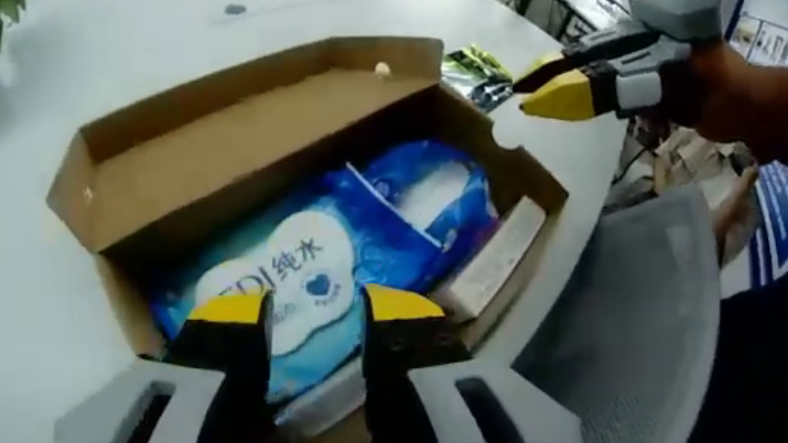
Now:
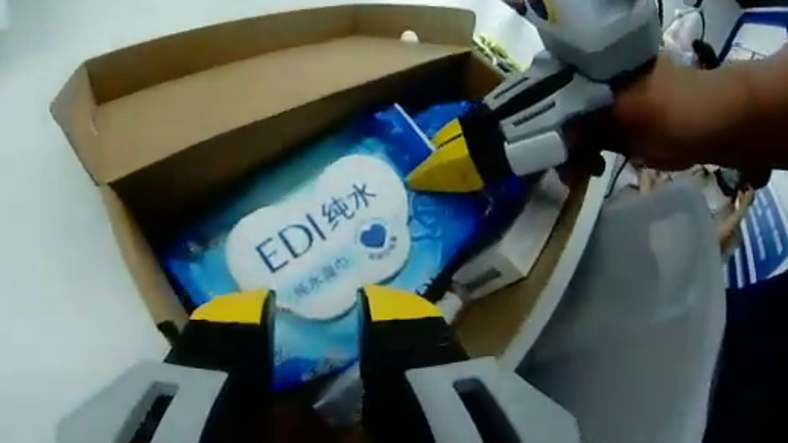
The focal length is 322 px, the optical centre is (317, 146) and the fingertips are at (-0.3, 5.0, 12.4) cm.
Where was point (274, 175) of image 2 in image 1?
[236, 232]
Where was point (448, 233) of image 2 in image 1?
[393, 279]
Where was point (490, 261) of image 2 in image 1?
[443, 300]
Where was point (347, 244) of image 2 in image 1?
[294, 292]
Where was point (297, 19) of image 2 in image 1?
[276, 61]
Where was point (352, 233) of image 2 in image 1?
[298, 283]
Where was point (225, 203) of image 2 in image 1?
[195, 257]
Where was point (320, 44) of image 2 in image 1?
[298, 85]
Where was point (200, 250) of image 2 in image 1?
[175, 297]
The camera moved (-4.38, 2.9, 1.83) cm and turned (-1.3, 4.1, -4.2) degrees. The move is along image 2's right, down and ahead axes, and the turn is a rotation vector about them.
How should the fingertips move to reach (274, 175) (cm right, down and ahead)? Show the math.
Match in image 1: (236, 232)
Lens distortion: small
Without the rotation = (236, 232) rotated by (1.3, -4.1, 4.2) degrees = (206, 219)
Parallax in x = 206 − 274 = -68 px
Pixels from centre = 206 − 317 = -111 px
Depth = (focal length × move right − pixels from centre × move ahead) / parallax = (322 × (-4.38) − (-111) × 1.83) / (-68) = (-1410.36 − (-203.13)) / (-68) = -1207.23 / (-68) = 17.8 cm
Right of the camera = (x − centre x) × depth / focal length = (274 − 317) × 17.8 / 322 = -2.4 cm
Down from the camera = (y − centre y) × depth / focal length = (175 − 146) × 17.8 / 322 = 1.6 cm
From the fingertips = (right, down, depth) − fingertips = (-2.4, 1.6, 17.8) − (-0.3, 5.0, 12.4) = (-2.1, -3.4, 5.4) cm
Would the fingertips close on that exact spot? no
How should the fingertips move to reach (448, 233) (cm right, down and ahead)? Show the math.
Match in image 1: (393, 279)
Lens distortion: small
Without the rotation = (393, 279) rotated by (1.3, -4.1, 4.2) degrees = (359, 273)
Parallax in x = 359 − 448 = -89 px
Pixels from centre = 359 − 317 = 42 px
Depth = (focal length × move right − pixels from centre × move ahead) / parallax = (322 × (-4.38) − 42 × 1.83) / (-89) = (-1410.36 − 76.86) / (-89) = -1487.22 / (-89) = 16.7 cm
Right of the camera ≈ 7.4 cm
Down from the camera ≈ 4.9 cm
From the fingertips = (right, down, depth) − fingertips = (7.4, 4.9, 16.7) − (-0.3, 5.0, 12.4) = (7.7, -0.1, 4.3) cm
Would the fingertips close on that exact spot? no
